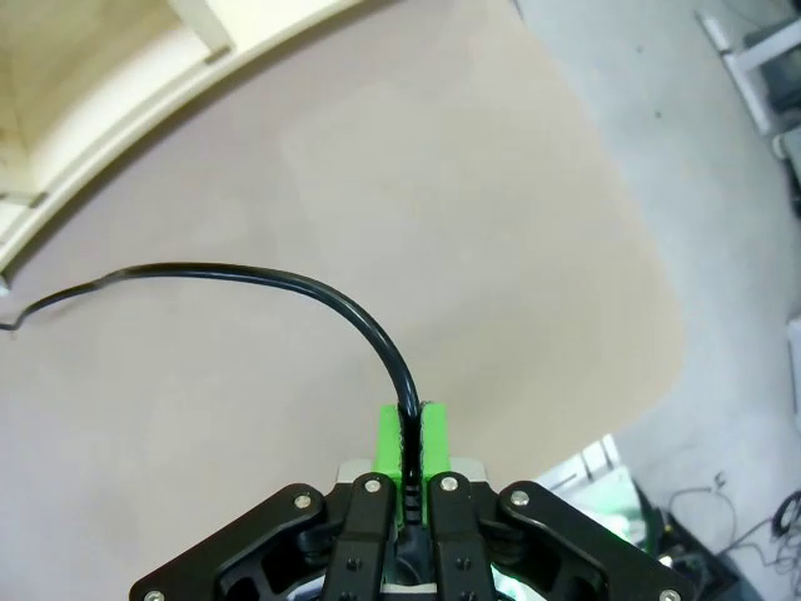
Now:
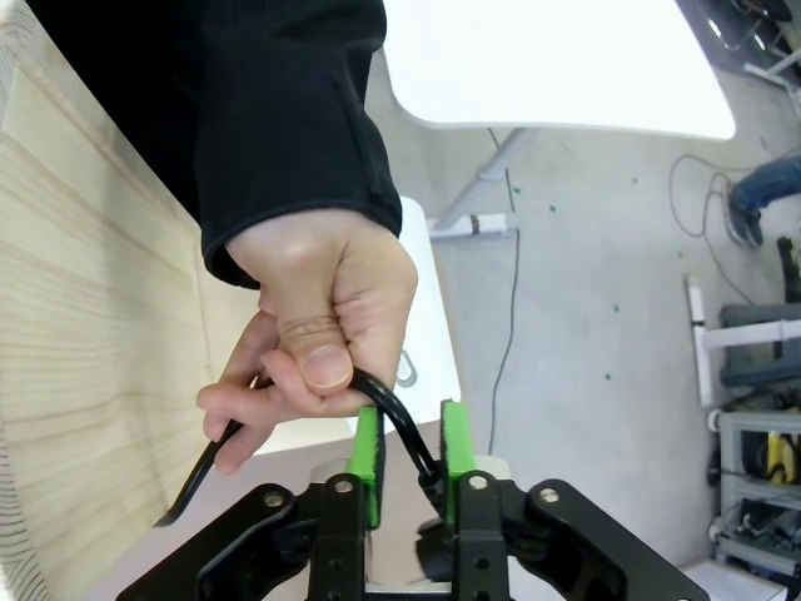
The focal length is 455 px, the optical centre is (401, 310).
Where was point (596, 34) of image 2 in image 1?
out of view
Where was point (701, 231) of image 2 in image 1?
out of view
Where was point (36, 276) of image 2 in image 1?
out of view
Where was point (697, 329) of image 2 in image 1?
[727, 58]
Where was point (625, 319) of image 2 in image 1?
[653, 58]
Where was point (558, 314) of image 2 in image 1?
[585, 65]
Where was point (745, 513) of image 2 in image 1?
out of view
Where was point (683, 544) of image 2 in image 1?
[794, 283]
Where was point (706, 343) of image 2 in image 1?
[742, 68]
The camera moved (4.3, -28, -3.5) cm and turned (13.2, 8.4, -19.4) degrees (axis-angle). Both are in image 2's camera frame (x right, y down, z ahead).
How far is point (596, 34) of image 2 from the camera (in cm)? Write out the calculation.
Same point in image 1: out of view, so can't triangulate
Depth ≈ 55.2 cm
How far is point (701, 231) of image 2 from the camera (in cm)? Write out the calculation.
Same point in image 1: out of view, so can't triangulate
Depth ≈ 162.5 cm
